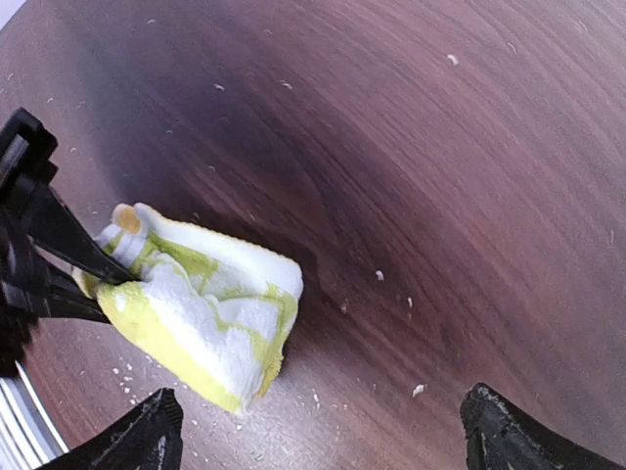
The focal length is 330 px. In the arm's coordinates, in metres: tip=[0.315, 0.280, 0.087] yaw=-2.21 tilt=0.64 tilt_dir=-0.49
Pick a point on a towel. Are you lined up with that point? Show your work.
Towel: at (211, 307)
Where the gripper would land if it went straight down: (339, 367)
Offset right in the image ≈ -0.052 m
Offset up in the image ≈ 0.033 m
Image right, in the arm's axes = (cos(yaw), sin(yaw)) = (cos(-2.21), sin(-2.21)) = (-0.597, -0.803)
Image up, in the arm's axes = (-sin(yaw), cos(yaw)) = (0.803, -0.597)
Move = offset right · image right + offset up · image up = -0.052 · (-0.597, -0.803) + 0.033 · (0.803, -0.597) = (0.058, 0.022) m
Target = tip + move = (0.315, 0.280) + (0.058, 0.022) = (0.373, 0.302) m
Length of the move = √(0.058² + 0.022²) = 0.062 m
Lined up (within 0.02 m)? 0.062 ≥ 0.02, so no
